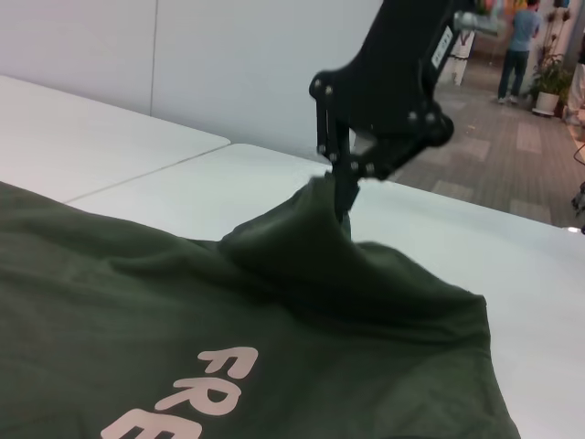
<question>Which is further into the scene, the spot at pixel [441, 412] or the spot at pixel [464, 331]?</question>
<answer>the spot at pixel [464, 331]</answer>
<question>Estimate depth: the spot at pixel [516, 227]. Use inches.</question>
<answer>31.1 in</answer>
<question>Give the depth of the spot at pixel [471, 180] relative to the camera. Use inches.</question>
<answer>152.4 in</answer>
